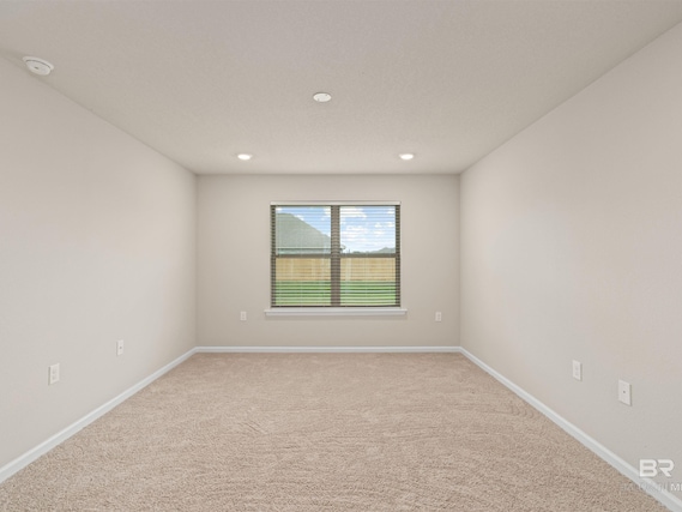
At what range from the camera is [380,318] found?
15.1 ft

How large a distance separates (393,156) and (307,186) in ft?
4.28

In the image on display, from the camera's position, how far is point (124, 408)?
9.29ft

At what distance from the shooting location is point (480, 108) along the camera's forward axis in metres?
2.62

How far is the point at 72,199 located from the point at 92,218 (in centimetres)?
23

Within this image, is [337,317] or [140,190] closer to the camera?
[140,190]

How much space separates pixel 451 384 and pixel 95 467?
112 inches

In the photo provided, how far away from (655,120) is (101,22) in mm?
2784

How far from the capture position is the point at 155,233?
356cm

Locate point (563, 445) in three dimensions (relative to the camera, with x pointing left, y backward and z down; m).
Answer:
(-1.43, -2.28, 1.22)

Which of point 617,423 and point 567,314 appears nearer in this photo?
point 617,423

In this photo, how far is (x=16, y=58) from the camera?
6.33ft

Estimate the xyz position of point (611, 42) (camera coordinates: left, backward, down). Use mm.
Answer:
(-1397, -1837, -1102)

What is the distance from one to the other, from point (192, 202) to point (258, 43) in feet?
9.97

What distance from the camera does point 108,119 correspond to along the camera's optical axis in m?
2.76

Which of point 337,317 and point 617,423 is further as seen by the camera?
point 337,317

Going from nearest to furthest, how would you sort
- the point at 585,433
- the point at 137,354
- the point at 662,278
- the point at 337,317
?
the point at 662,278 → the point at 585,433 → the point at 137,354 → the point at 337,317

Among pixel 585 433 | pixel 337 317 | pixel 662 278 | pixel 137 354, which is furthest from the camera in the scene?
pixel 337 317

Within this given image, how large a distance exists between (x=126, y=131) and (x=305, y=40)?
2.09 meters

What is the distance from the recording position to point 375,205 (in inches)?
183

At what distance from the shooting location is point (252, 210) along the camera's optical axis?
4.59m

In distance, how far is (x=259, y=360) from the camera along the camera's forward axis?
13.9 ft

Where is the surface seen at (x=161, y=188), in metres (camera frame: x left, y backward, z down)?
(1.90, -3.67, -0.71)
